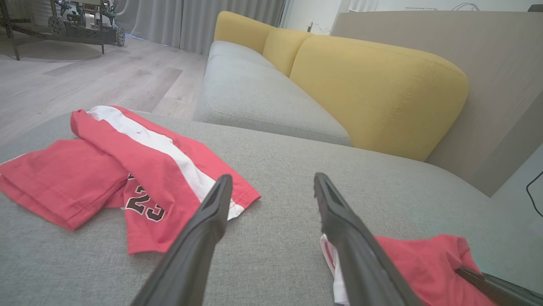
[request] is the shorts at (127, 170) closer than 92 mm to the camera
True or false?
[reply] False.
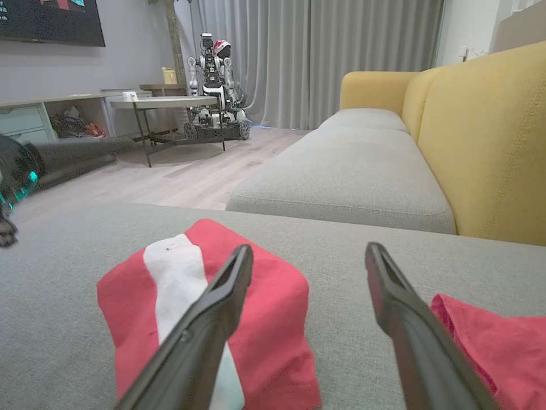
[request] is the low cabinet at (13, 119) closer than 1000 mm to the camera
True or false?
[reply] False.
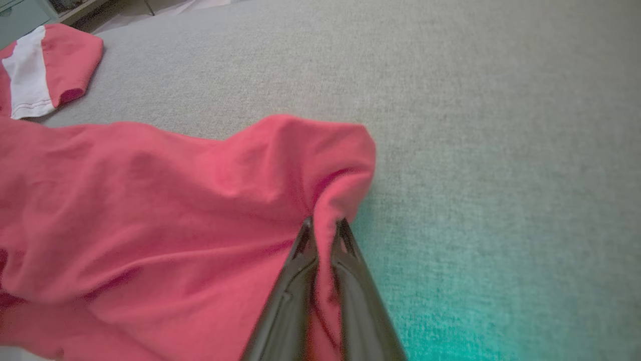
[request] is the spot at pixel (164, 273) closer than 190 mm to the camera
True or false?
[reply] True.
